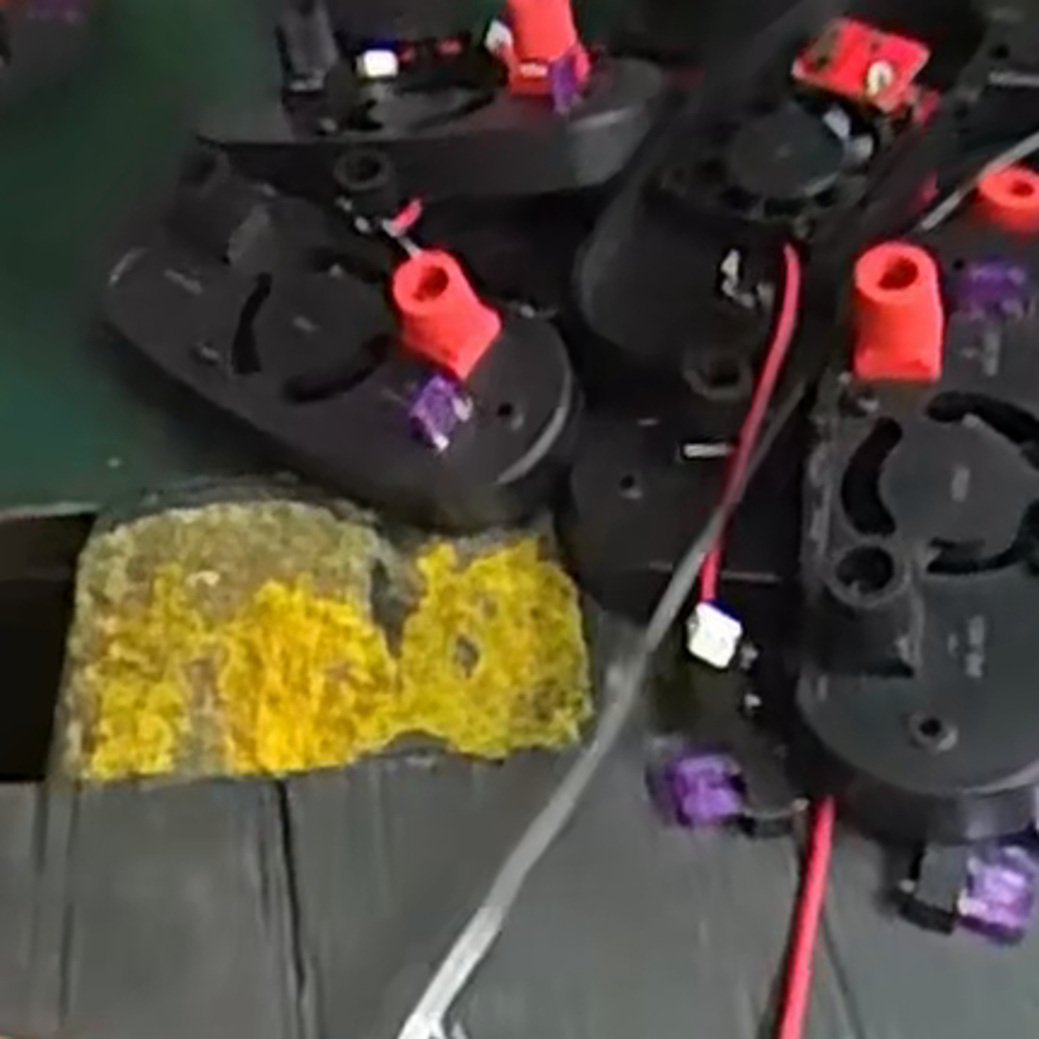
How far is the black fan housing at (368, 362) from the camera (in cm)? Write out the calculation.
Edge pixels: (155, 224), (552, 489)
True span ≈ 9.8 cm
Apparent span = √((552 − 155)² + (489 − 224)²) = 477 px
Focal length ≈ 1780 px
Depth = focal length × true span ÷ apparent span = 1780 × 9.8 ÷ 477 = 36.6 cm
